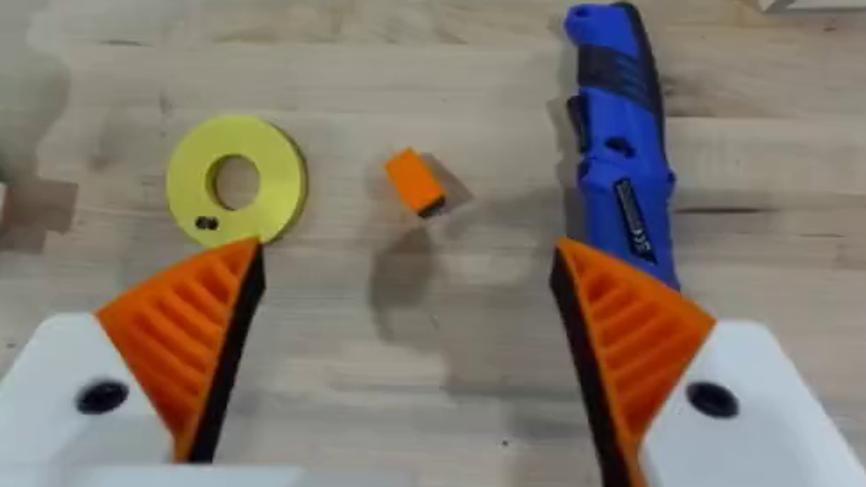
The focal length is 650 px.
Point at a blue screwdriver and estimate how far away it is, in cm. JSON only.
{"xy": [622, 135], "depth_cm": 37.7}
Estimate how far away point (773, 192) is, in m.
0.41
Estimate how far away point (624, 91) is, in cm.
38.0
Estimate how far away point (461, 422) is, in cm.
41.6
